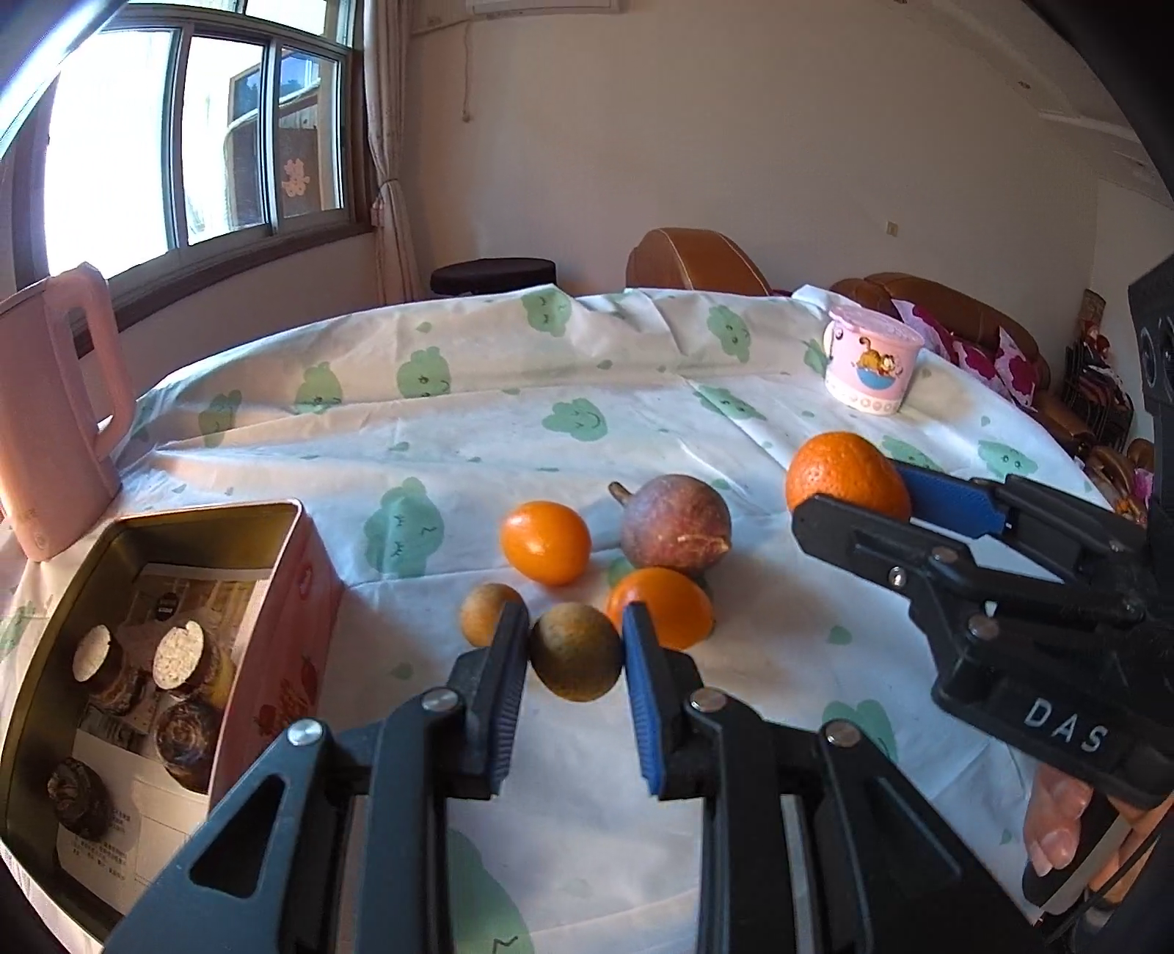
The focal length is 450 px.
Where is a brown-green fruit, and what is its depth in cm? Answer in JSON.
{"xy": [577, 650], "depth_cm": 10.5}
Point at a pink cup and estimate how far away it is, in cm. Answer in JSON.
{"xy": [870, 349], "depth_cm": 32.0}
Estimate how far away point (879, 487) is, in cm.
10.9
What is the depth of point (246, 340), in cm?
112.6
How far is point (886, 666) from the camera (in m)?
0.15
